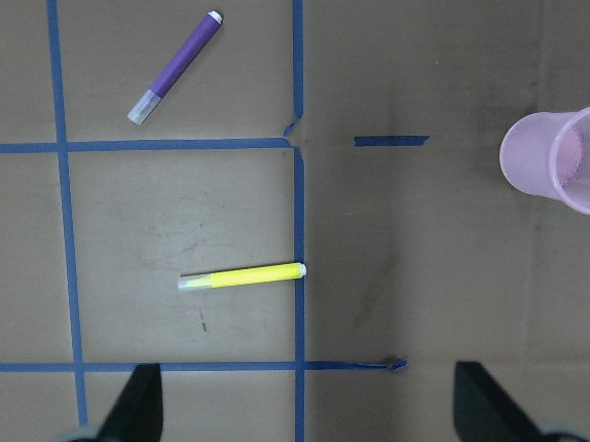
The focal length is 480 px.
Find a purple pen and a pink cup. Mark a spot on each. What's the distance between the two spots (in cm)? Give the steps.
Purple pen: pixel (212, 21), depth ≈ 45.4 cm
Pink cup: pixel (550, 149), depth ≈ 37.9 cm
Gap across the image ≈ 30.8 cm
Depth gap = 45.4 - 37.9 = 7.5 cm
Straight-line distance = √(gap across the image² + depth gap²) = √(30.8² + 7.5²) = 31.7 cm
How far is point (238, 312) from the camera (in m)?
0.502
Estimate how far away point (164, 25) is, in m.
0.462
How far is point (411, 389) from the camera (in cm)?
51.2
